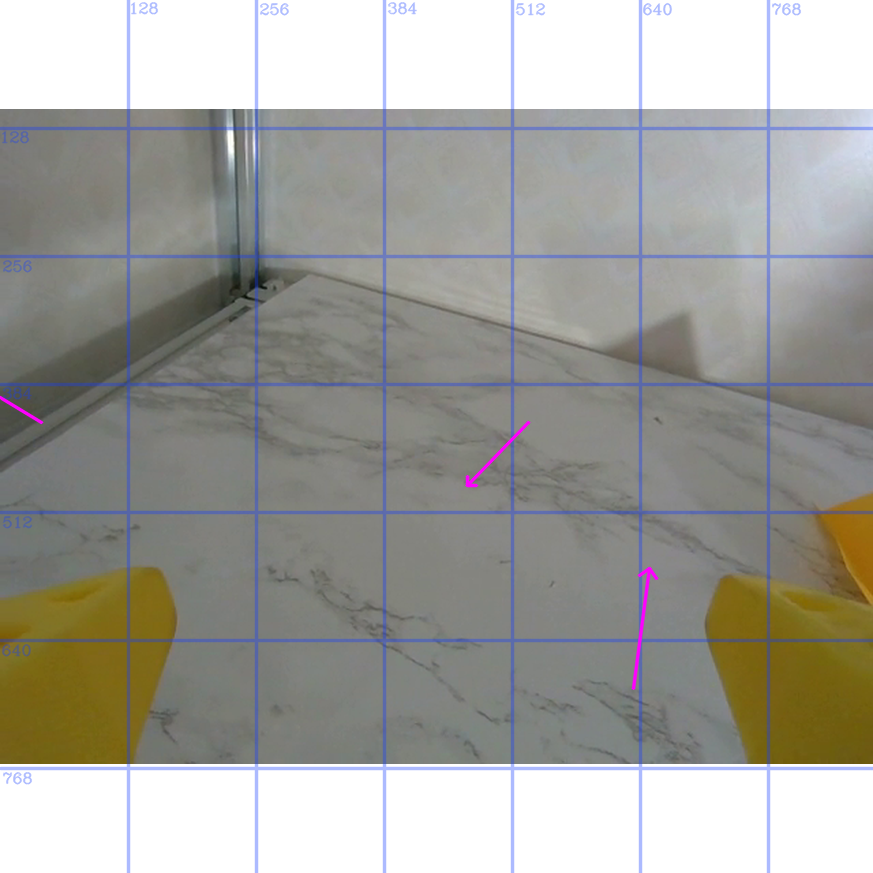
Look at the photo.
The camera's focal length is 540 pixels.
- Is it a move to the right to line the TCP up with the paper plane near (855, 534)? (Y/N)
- Y
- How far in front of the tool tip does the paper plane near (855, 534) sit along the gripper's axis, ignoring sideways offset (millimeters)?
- around 171 millimetres
